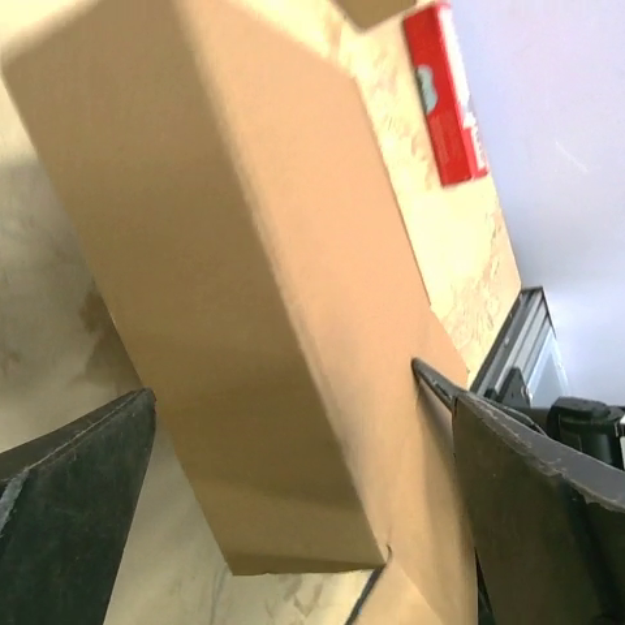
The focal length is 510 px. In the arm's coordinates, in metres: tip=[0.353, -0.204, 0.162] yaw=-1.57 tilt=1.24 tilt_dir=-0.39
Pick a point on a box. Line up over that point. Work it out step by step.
Box: at (231, 274)
Going straight down, the gripper lands at: (278, 401)
Error right in the image ≈ -0.021 m
Error up in the image ≈ 0.035 m
Image right, in the arm's axes = (cos(yaw), sin(yaw)) = (cos(-1.57), sin(-1.57)) = (0.001, -1.000)
Image up, in the arm's axes = (-sin(yaw), cos(yaw)) = (1.000, 0.001)
Move = error right * image right + error up * image up = -0.021 * (0.001, -1.000) + 0.035 * (1.000, 0.001) = (0.035, 0.021) m
Goal = tip + move = (0.353, -0.204) + (0.035, 0.021) = (0.388, -0.183) m
Distance to move = sqrt(0.035^2 + 0.021^2) = 0.041 m
Lined up before moving (within 0.02 m)? 0.041 >= 0.02, so no
